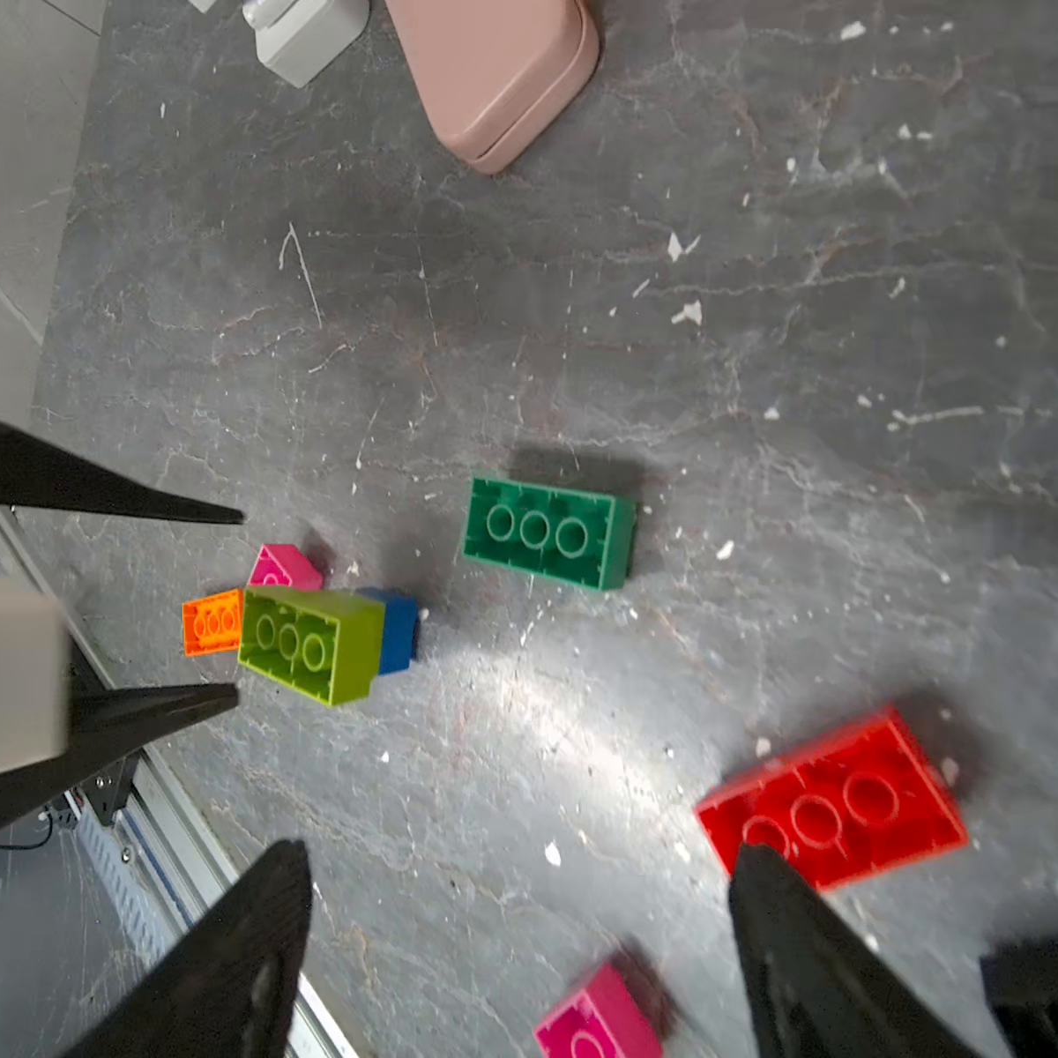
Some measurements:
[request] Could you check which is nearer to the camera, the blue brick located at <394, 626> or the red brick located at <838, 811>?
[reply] The red brick
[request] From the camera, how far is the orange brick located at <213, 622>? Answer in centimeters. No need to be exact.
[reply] 37 centimeters
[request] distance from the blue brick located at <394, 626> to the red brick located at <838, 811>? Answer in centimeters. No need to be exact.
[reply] 19 centimeters
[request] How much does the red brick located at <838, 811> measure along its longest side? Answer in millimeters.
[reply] 68 millimeters
